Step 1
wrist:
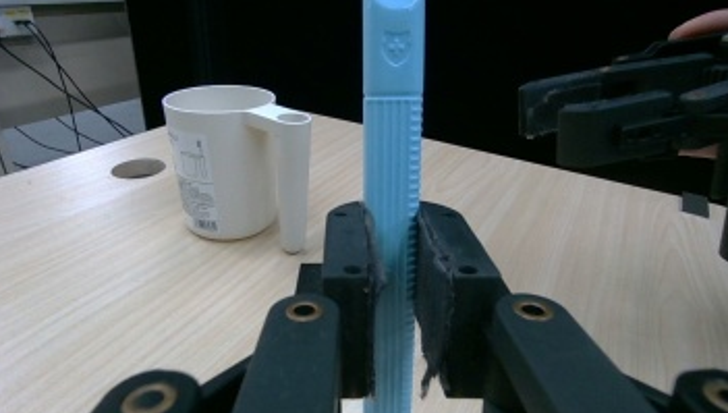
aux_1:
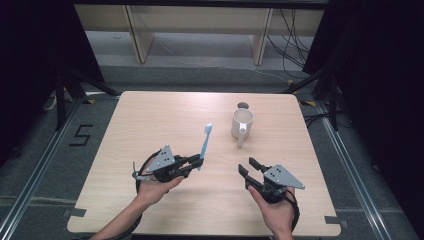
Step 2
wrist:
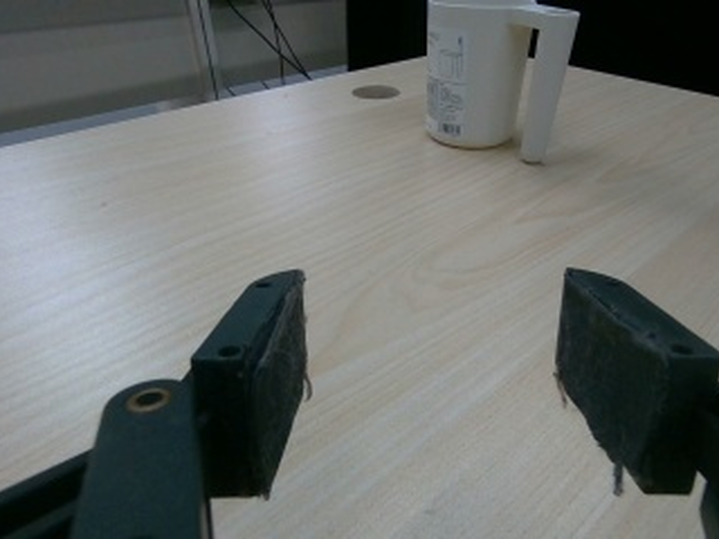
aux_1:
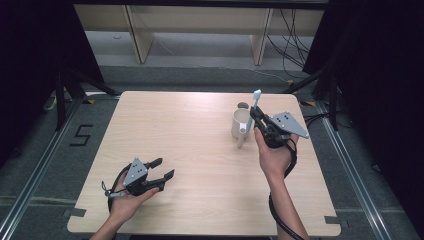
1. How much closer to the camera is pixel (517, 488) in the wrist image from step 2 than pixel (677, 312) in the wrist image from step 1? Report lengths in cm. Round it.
15
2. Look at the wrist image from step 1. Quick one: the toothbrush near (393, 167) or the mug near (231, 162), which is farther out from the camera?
mug
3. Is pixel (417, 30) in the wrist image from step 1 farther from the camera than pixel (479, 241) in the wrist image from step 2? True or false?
false
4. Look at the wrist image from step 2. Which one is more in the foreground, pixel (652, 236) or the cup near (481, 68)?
pixel (652, 236)
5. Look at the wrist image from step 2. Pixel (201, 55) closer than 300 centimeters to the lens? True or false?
true
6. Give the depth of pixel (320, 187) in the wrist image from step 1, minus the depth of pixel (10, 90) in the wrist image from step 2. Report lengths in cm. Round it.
-82
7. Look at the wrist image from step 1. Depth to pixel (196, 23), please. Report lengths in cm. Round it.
116
